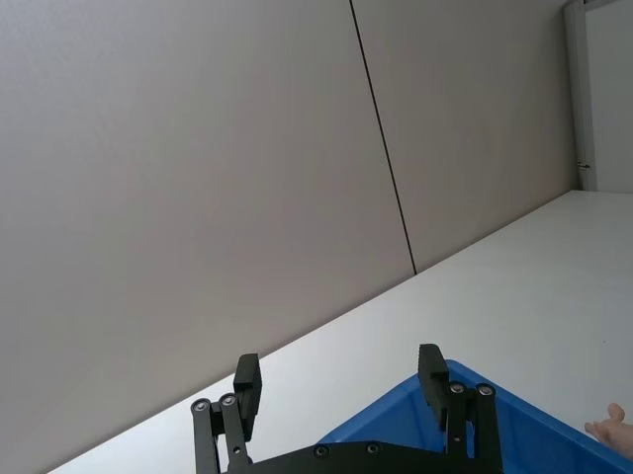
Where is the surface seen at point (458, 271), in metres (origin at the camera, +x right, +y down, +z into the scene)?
(0.223, 0.063, 0.619)

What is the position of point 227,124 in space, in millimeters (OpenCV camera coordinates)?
(-113, -133, 487)

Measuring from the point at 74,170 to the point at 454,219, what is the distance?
0.567m

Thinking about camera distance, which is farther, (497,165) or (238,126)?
(497,165)

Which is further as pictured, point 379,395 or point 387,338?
point 387,338

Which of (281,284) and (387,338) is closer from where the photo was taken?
(387,338)

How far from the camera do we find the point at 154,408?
48.8 centimetres

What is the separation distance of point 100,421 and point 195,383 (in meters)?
0.113

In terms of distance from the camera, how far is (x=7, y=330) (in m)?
0.404

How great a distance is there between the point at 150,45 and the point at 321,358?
1.401ft

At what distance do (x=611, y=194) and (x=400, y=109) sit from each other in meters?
0.463

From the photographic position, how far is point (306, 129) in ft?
1.752

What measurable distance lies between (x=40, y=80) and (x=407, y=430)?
487 millimetres

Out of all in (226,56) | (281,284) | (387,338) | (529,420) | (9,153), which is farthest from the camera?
(281,284)

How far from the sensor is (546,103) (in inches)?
28.57

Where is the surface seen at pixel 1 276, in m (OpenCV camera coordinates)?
(-0.325, 0.046, 0.396)

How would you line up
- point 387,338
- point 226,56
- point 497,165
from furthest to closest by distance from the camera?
point 497,165 → point 387,338 → point 226,56

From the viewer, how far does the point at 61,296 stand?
423 millimetres

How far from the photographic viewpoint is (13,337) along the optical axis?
0.407m

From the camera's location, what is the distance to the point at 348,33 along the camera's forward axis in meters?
0.541

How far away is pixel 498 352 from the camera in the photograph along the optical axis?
1.411 ft

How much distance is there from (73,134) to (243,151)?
188 mm

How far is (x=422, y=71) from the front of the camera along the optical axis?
1.969ft
